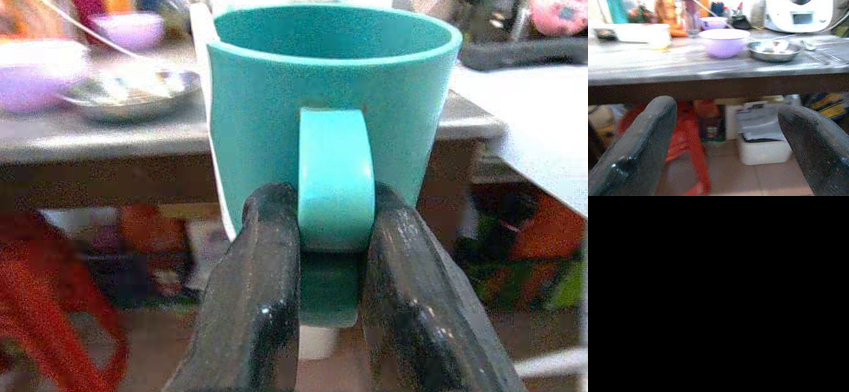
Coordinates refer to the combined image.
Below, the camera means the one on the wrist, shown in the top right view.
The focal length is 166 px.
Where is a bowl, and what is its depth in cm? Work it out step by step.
Location: (723, 41)
Endpoints: (703, 43), (746, 43)
Size in the image = 746 - 703 = 43 px
Real size: about 12.1 cm
Distance from the camera = focal length * real size / size in the image = 166 * 12.1 / 43 = 46.7 cm
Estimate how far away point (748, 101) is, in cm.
101.0
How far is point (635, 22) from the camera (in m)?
0.793
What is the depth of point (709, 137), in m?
1.158
